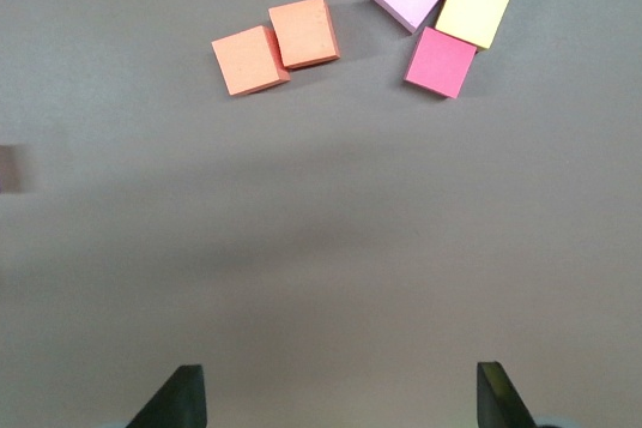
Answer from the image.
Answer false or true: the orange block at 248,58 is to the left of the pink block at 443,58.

True

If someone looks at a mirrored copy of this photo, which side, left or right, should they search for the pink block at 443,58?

Left

